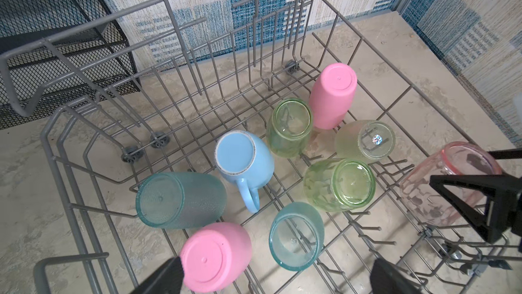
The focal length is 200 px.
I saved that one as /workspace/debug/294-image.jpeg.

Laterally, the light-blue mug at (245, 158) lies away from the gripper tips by 3.6 cm left.
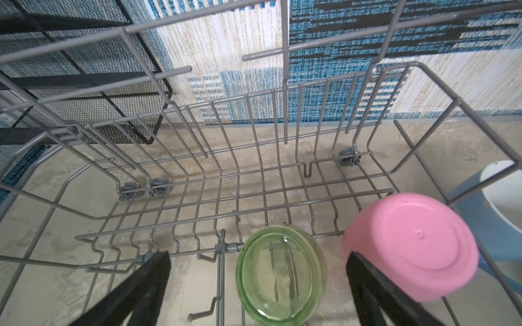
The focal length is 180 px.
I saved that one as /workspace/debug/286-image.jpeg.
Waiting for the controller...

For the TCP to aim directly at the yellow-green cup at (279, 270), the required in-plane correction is 1.7 cm right and 3.8 cm down.
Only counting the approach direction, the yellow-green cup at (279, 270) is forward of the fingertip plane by 2.3 cm.
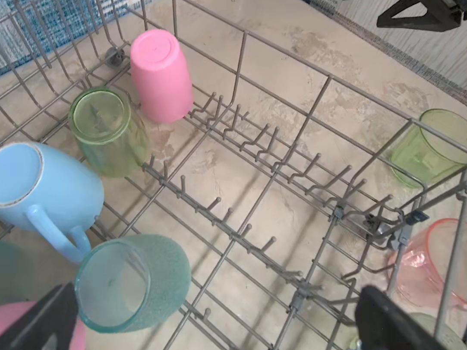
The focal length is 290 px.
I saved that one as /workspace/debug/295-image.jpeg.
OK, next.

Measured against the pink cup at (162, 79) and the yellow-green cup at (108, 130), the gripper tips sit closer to the yellow-green cup.
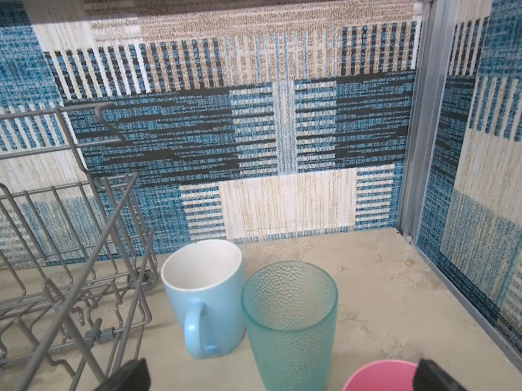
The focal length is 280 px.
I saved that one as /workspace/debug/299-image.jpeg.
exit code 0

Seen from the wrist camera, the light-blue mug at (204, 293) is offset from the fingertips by 6.8 cm left.
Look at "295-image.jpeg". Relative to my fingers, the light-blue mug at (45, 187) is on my left.
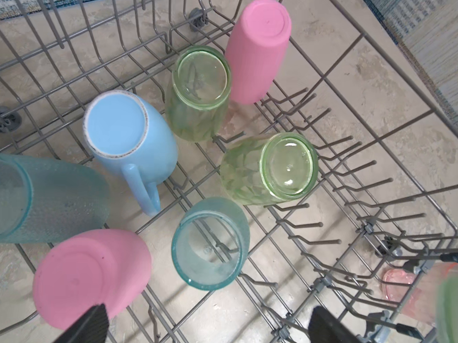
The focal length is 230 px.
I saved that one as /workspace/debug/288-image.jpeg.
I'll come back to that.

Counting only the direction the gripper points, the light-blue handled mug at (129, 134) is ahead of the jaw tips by 13.7 cm.
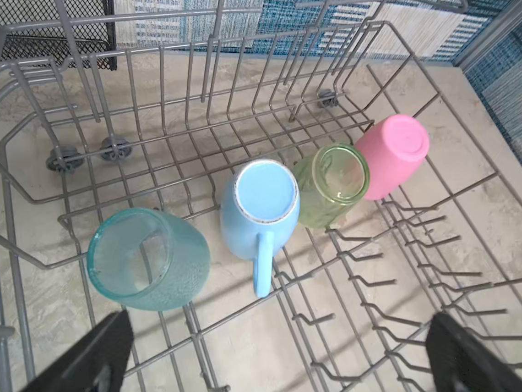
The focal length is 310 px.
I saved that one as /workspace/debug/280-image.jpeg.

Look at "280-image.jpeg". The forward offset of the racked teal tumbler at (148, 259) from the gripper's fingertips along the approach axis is 9.6 cm.
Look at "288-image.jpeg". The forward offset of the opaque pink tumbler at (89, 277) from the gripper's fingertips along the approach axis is 6.0 cm.
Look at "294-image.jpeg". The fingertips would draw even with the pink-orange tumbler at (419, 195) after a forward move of 17.1 cm.
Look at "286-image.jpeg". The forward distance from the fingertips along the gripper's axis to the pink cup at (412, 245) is 2.2 cm.
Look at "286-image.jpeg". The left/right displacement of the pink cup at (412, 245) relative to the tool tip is 10.3 cm right.
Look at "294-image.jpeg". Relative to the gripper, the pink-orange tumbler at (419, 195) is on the right.
